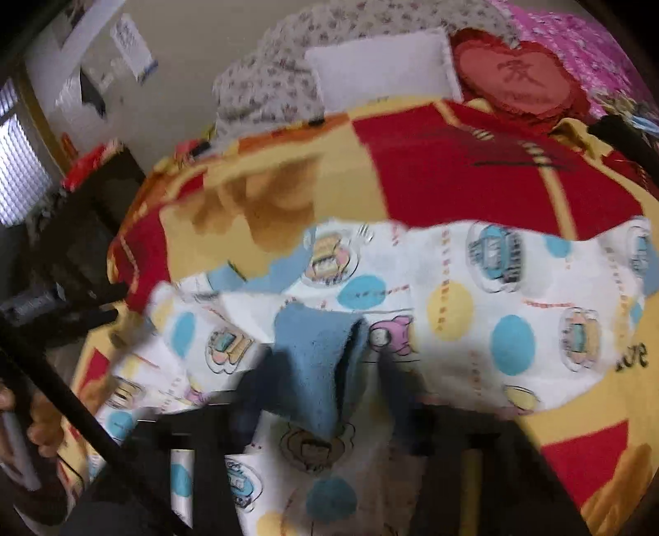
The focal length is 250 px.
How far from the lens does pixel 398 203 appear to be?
15.5 cm

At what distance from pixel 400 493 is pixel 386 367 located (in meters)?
0.06

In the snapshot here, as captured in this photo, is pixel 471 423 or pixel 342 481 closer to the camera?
pixel 471 423

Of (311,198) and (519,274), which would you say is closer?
(519,274)

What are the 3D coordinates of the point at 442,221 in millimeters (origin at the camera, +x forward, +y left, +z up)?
(140, -72, 38)

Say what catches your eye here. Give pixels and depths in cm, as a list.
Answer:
- garment (474, 297): 12.1 cm

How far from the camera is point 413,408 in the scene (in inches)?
2.80

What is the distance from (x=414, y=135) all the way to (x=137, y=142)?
167.2cm

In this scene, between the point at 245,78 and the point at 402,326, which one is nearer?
the point at 402,326

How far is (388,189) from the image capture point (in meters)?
0.16

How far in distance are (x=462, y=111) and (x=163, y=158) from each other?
159.9 centimetres

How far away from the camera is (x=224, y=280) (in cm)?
19.7

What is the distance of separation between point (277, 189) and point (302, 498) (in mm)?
206

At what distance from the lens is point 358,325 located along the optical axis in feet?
0.39

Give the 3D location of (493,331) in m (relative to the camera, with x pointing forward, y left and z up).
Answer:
(0.114, -0.092, -0.026)

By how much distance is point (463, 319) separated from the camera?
0.404 feet

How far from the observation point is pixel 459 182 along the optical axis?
0.451 feet

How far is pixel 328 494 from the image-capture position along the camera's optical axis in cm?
8.9
